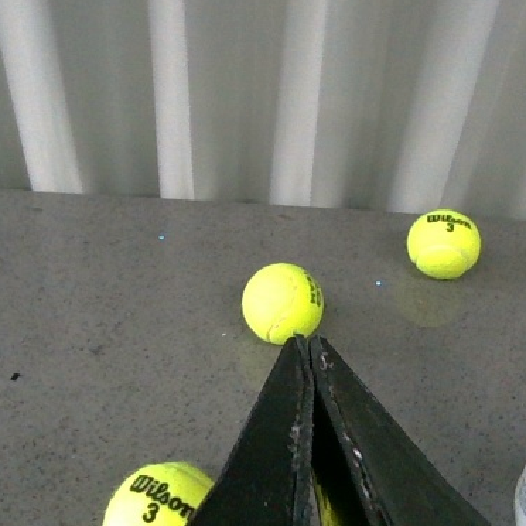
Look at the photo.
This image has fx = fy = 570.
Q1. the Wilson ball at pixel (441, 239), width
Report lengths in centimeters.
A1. 6.7 centimetres

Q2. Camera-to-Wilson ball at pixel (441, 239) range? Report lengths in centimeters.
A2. 53.4 centimetres

